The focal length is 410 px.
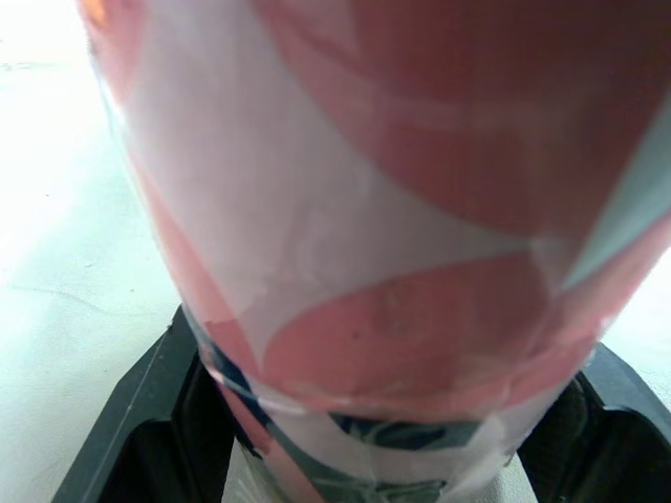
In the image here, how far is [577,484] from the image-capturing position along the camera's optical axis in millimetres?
66

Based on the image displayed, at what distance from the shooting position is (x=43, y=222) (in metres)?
0.14

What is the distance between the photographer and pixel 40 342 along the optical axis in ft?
0.34

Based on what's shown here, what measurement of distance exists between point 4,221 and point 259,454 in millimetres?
129

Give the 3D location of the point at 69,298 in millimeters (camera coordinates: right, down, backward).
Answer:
(-75, 13, -115)

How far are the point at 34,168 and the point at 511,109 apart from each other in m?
0.18

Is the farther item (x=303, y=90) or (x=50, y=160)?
(x=50, y=160)

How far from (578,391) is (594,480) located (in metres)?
0.01

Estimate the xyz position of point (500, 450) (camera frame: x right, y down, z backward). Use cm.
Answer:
(2.7, 3.3, -6.7)

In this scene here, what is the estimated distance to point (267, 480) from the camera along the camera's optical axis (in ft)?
0.24

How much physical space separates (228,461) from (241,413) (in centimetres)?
1.9

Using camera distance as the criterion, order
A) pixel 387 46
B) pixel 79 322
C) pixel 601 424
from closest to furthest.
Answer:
pixel 387 46, pixel 601 424, pixel 79 322

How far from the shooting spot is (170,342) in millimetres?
70

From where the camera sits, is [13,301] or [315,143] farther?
[13,301]

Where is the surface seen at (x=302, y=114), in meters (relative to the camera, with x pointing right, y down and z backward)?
(-0.004, -0.015, -0.044)

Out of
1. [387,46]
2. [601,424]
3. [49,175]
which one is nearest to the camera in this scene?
[387,46]

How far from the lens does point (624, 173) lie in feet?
0.16

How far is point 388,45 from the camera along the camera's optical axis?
40 mm

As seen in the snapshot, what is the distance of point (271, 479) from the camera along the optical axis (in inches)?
2.78

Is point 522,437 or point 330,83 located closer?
point 330,83

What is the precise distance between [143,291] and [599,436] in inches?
4.38

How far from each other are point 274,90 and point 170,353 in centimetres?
4.7

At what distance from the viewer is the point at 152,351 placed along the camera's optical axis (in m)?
0.07
